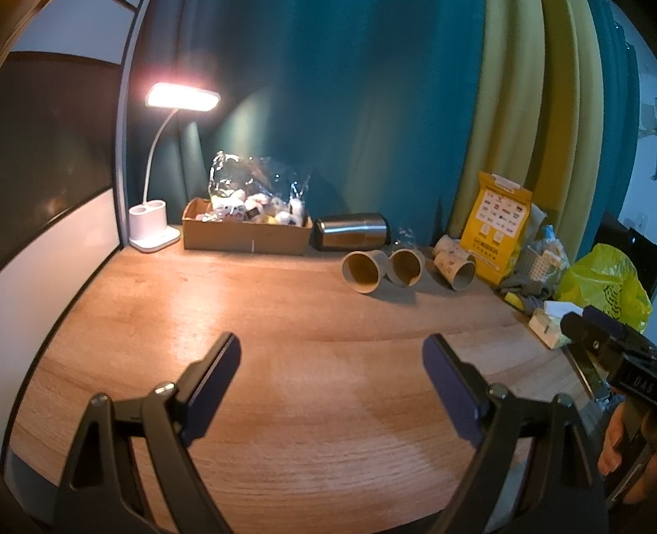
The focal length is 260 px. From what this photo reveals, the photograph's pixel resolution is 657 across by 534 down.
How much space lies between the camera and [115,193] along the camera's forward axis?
0.366 meters

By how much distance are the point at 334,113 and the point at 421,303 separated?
432mm

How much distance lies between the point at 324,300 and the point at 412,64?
560mm

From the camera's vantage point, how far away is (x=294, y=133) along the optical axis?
500mm

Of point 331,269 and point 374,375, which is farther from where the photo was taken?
point 331,269

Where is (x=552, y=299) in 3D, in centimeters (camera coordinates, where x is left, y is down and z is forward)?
(-54.5, 7.7, 45.3)

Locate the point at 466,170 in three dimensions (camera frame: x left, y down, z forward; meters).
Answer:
(-0.395, -0.277, 0.632)

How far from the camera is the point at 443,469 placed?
185 mm

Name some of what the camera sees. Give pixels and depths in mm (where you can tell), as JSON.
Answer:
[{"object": "yellow paper bag", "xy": [497, 236], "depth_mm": 524}, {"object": "yellow plastic bag", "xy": [605, 283]}, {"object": "steel tumbler", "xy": [352, 237], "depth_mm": 561}, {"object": "lit desk lamp", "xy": [155, 223], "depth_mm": 444}]

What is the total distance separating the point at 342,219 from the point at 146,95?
46.2cm

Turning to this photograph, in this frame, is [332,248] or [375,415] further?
[332,248]

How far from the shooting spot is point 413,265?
0.494 metres

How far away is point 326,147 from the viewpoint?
1.766 ft

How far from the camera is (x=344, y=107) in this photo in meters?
0.489

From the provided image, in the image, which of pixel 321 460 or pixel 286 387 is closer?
pixel 321 460

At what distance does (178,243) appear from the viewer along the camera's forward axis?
477 millimetres

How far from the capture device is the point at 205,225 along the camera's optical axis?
0.442 metres

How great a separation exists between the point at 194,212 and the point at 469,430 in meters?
0.577
